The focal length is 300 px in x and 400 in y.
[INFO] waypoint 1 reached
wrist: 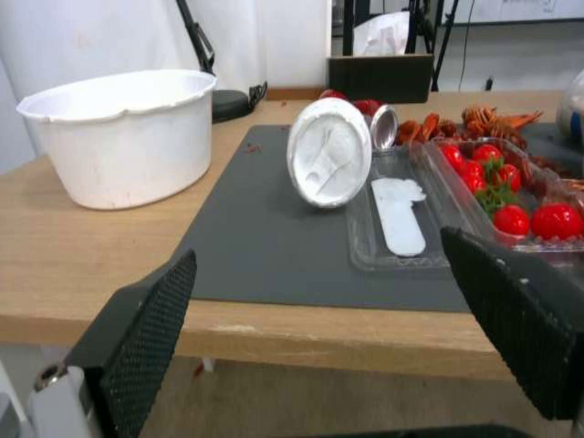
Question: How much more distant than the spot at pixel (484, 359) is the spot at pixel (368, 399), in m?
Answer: 0.800

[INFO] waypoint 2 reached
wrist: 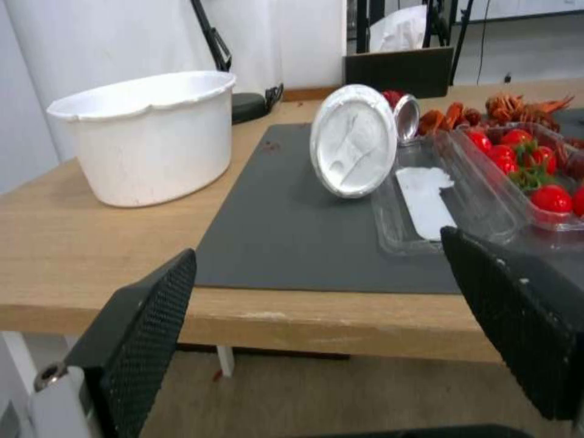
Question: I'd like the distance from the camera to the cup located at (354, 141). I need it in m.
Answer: 0.294

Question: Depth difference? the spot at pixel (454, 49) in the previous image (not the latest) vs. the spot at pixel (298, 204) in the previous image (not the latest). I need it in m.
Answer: 2.117

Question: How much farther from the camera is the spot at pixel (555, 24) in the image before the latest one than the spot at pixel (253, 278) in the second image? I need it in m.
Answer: 2.095

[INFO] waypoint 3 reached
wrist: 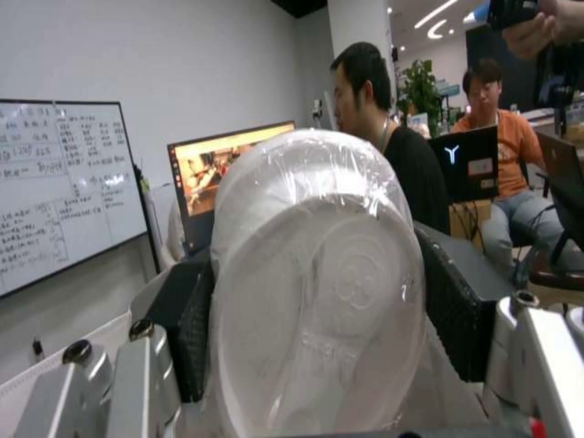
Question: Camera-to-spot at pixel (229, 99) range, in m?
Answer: 4.045

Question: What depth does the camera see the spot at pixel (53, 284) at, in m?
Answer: 2.170

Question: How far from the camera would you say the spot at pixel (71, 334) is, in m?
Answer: 2.280

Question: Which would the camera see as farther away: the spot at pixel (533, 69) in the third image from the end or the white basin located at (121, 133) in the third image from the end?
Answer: spot at pixel (533, 69) in the third image from the end

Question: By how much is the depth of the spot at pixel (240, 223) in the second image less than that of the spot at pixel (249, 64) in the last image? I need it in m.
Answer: 4.219

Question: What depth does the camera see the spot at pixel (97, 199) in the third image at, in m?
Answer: 2.327

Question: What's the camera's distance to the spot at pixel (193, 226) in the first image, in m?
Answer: 0.323

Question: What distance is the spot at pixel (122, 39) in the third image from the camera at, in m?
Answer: 2.696

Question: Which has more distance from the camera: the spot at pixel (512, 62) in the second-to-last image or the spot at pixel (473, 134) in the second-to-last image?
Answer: spot at pixel (512, 62) in the second-to-last image

